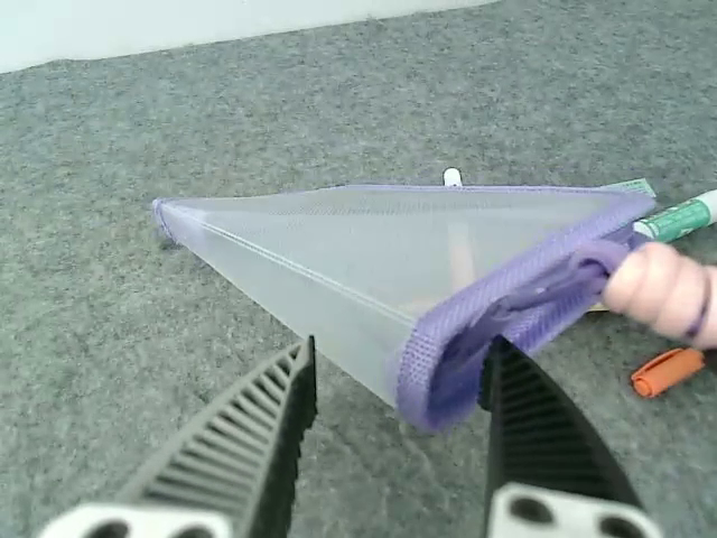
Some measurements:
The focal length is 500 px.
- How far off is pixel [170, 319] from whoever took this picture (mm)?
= 285
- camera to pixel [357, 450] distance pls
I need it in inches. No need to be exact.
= 10
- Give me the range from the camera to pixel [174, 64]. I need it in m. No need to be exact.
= 0.42
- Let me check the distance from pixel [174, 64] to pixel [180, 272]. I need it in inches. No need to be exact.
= 8
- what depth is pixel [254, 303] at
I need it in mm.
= 293
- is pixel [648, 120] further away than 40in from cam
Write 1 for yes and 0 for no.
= 0
